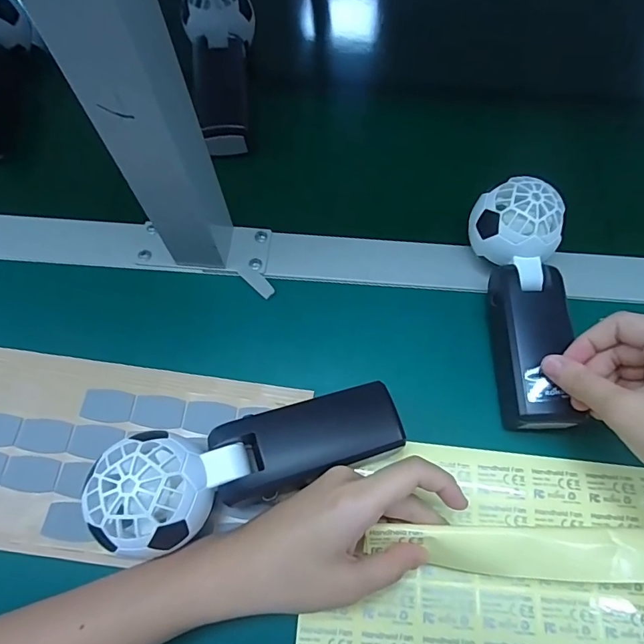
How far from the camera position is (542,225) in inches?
11.44

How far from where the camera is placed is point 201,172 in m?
0.28

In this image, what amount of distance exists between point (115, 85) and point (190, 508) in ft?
0.67

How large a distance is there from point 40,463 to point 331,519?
18.8 centimetres

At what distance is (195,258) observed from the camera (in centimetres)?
33.4

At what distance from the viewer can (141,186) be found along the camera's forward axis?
0.897 ft

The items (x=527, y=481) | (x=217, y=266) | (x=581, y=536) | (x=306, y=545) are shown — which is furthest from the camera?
(x=217, y=266)

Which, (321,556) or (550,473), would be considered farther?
(550,473)

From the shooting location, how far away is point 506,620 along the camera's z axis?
0.23 meters

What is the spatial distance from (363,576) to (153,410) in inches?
6.49

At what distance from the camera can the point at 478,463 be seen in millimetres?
272

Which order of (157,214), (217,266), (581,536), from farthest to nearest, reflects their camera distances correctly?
(217,266) > (157,214) > (581,536)

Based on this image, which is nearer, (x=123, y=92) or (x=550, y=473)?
(x=123, y=92)

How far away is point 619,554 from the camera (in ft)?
0.74

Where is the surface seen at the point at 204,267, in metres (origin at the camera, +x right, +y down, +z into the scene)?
(-0.087, -0.040, 0.342)

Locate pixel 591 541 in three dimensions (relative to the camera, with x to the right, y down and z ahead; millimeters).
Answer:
(147, 120, 228)

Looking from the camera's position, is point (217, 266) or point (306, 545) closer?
point (306, 545)

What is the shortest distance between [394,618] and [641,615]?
0.14 m

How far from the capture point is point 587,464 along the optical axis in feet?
0.88

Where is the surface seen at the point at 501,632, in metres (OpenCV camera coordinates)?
(0.100, 0.174, 0.232)

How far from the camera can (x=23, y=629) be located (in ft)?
0.68

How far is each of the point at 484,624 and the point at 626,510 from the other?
113 millimetres
